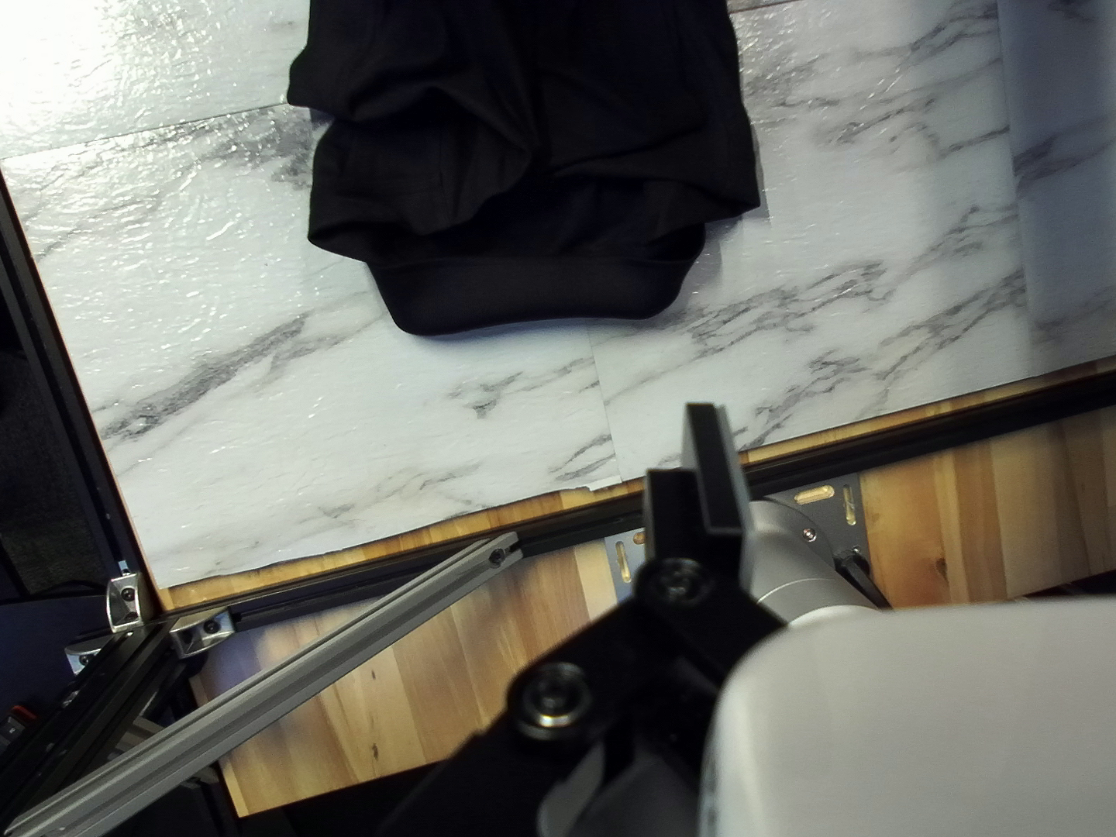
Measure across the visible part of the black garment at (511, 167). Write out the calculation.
Physical size ≈ 26.2 cm
Edge pixels: (315, 167), (754, 167)
Size in the image = 754 - 315 = 439 px
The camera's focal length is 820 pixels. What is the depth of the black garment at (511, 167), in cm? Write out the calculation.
Depth = focal length × physical size / size in the image = 820 × 26.2 / 439 = 48.9 cm
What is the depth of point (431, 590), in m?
0.484
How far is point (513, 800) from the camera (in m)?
0.085
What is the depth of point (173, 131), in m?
0.471
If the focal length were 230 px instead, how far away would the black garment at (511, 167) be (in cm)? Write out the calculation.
Depth = focal length × physical size / size in the image = 230 × 26.2 / 439 = 13.7 cm
